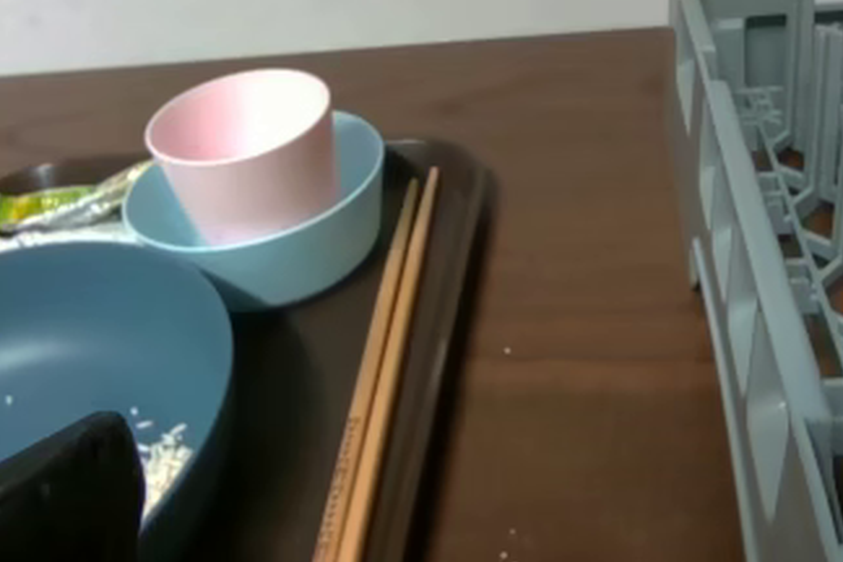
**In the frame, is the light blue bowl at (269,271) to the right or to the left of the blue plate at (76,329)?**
right

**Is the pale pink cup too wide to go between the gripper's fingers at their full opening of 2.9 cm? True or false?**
True

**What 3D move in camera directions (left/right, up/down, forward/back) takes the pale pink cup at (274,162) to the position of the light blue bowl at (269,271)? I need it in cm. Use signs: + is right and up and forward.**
-1.0, -4.6, 2.5

